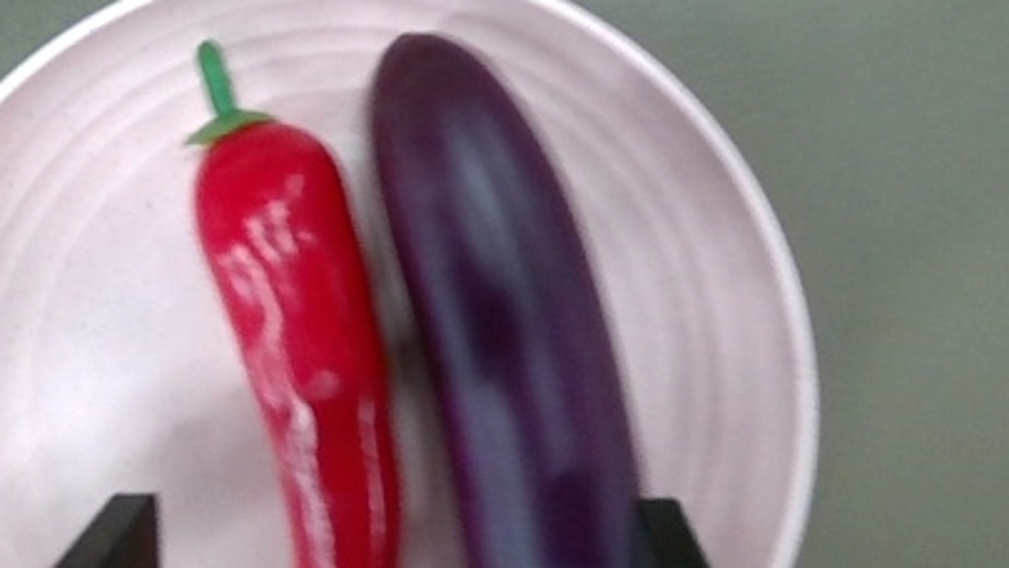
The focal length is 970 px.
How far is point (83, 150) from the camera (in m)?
0.205
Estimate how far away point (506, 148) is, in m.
0.179
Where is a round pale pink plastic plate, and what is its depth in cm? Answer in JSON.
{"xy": [43, 364], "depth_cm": 20.7}
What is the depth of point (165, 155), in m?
0.210
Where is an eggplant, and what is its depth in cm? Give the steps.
Pixel: (487, 240)
Opposite edges: (436, 409), (617, 370)
Size in the image = √((617 - 436)² + (409 - 370)²) = 185 px
Actual size ≈ 3.5 cm
Depth = focal length × actual size / size in the image = 970 × 3.5 / 185 = 18.4 cm
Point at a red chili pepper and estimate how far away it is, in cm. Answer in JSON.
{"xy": [282, 247], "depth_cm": 18.5}
